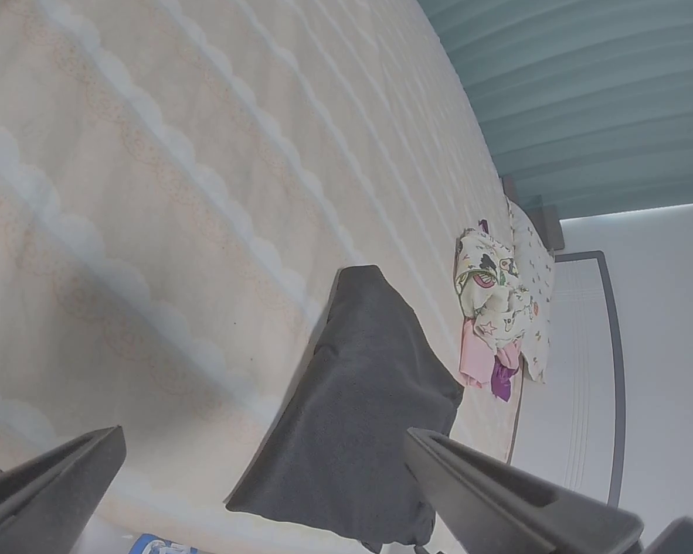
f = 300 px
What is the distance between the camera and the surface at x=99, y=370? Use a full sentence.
The camera is separated from the surface at x=99, y=370 by 9.8 centimetres.
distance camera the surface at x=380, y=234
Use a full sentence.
From the look of it, the surface at x=380, y=234 is 31.3 centimetres from the camera.
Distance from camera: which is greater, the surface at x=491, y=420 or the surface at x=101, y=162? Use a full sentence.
Depth comparison of the surface at x=491, y=420 and the surface at x=101, y=162: the farther is the surface at x=491, y=420.
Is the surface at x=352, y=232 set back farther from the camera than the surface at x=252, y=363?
Yes.
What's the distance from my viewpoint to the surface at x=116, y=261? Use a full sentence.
Along the camera's viewing axis, the surface at x=116, y=261 is 10.9 centimetres out.
